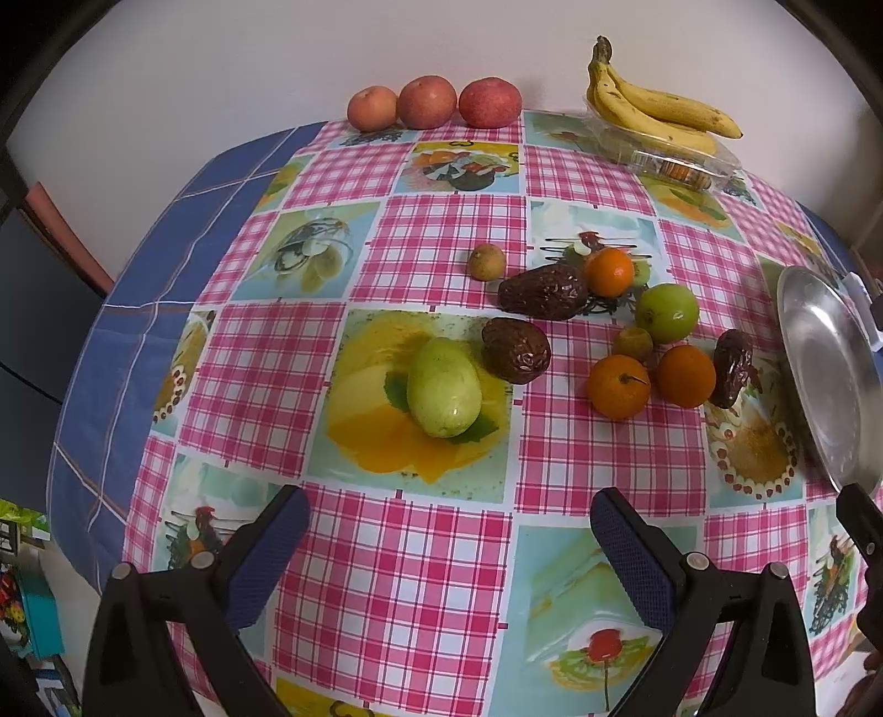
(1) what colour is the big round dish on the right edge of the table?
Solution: it's a shiny silver colour.
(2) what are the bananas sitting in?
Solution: they're in a clear plastic container at the back of the table.
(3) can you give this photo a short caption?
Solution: assorted fruit spread out on a table with a patchwork-style checked tablecloth, seen between dark gripper fingers.
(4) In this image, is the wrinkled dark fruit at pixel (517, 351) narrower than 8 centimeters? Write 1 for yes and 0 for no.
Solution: 1
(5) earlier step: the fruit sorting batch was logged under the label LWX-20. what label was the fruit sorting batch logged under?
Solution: it was logged under LWX-20.
